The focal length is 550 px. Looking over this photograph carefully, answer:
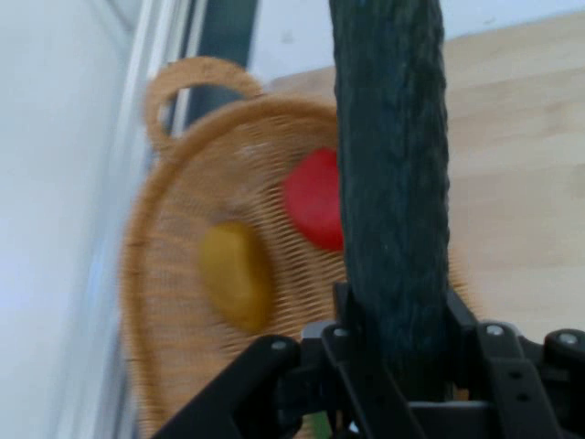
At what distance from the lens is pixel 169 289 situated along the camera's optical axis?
1.564 ft

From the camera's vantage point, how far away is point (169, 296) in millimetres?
475

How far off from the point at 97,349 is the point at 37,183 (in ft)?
0.610

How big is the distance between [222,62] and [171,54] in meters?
0.249

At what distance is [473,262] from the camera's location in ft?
1.344

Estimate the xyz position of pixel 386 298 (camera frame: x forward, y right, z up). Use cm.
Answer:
(15.1, 2.5, -2.2)

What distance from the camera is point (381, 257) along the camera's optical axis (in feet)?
0.488

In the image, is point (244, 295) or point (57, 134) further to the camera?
point (57, 134)

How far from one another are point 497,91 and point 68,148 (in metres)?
0.449

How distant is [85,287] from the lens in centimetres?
60.9

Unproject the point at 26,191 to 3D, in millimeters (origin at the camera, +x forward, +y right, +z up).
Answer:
(577, -276, 28)

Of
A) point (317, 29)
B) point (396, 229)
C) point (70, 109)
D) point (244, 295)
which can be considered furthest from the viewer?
point (70, 109)

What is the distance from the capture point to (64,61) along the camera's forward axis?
1.977 ft

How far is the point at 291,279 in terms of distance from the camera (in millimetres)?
456

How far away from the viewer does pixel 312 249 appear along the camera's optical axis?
1.488ft

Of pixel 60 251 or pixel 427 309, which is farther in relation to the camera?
pixel 60 251

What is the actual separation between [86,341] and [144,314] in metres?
0.171

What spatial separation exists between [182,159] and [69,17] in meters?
0.266

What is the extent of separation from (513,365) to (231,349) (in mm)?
373

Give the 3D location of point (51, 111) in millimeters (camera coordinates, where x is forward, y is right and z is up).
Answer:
(593, -257, 115)

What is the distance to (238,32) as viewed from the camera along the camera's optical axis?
0.576 metres

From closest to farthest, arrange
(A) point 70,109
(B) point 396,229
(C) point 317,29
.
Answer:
(B) point 396,229 → (C) point 317,29 → (A) point 70,109
